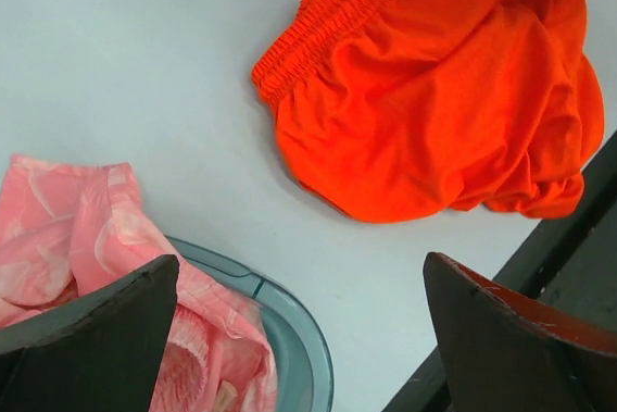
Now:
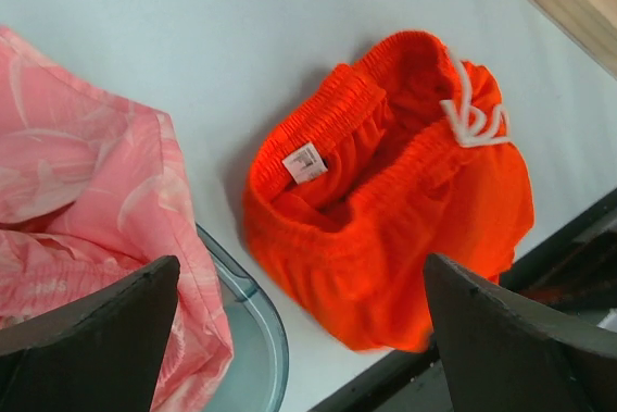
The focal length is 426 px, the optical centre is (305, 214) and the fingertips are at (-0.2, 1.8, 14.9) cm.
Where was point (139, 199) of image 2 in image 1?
[103, 246]
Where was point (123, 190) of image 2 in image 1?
[91, 243]
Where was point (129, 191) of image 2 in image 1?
[94, 242]
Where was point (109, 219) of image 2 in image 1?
[96, 269]
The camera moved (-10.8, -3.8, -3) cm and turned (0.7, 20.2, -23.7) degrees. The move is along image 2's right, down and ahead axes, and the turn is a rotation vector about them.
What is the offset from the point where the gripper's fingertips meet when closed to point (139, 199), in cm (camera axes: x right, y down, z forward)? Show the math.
In image 1: (103, 246)
Lens distortion: small
Without the rotation = (103, 246) rotated by (-0.7, -20.2, 23.7) degrees = (-120, 116)
Shift in x = -120 − 139 = -259 px
Pixels from centre = -120 − 305 = -425 px
Depth = (focal length × move right − pixels from centre × move ahead) ÷ shift = (426 × (-10.8) − (-425) × (-3)) ÷ (-259) = (-4600.8 − 1275) ÷ (-259) = -5875.8 ÷ (-259) = 22.7 cm
Right of the camera = (x − centre x) × depth ÷ focal length = (139 − 305) × 22.7 ÷ 426 = -8.8 cm
Down from the camera = (y − centre y) × depth ÷ focal length = (199 − 214) × 22.7 ÷ 426 = -0.8 cm
From the fingertips = (right, down, depth) − fingertips = (-8.8, -0.8, 22.7) − (-0.2, 1.8, 14.9) = (-8.6, -2.6, 7.8) cm
Between the fingers? no
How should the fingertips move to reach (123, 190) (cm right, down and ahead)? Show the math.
In image 1: (91, 243)
Lens distortion: small
Without the rotation = (91, 243) rotated by (-0.7, -20.2, 23.7) degrees = (-137, 105)
Shift in x = -137 − 123 = -260 px
Pixels from centre = -137 − 305 = -442 px
Depth = (focal length × move right − pixels from centre × move ahead) ÷ shift = (426 × (-10.8) − (-442) × (-3)) ÷ (-260) = (-4600.8 − 1326) ÷ (-260) = -5926.8 ÷ (-260) = 22.8 cm
Right of the camera = (x − centre x) × depth ÷ focal length = (123 − 305) × 22.8 ÷ 426 = -9.7 cm
Down from the camera = (y − centre y) × depth ÷ focal length = (190 − 214) × 22.8 ÷ 426 = -1.3 cm
From the fingertips = (right, down, depth) − fingertips = (-9.7, -1.3, 22.8) − (-0.2, 1.8, 14.9) = (-9.5, -3.1, 7.9) cm
Between the fingers? no
